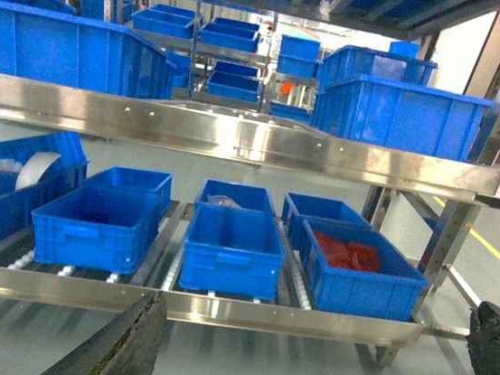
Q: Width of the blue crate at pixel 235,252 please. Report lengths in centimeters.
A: Maybe 31 centimeters.
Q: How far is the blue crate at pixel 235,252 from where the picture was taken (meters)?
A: Roughly 1.15 meters.
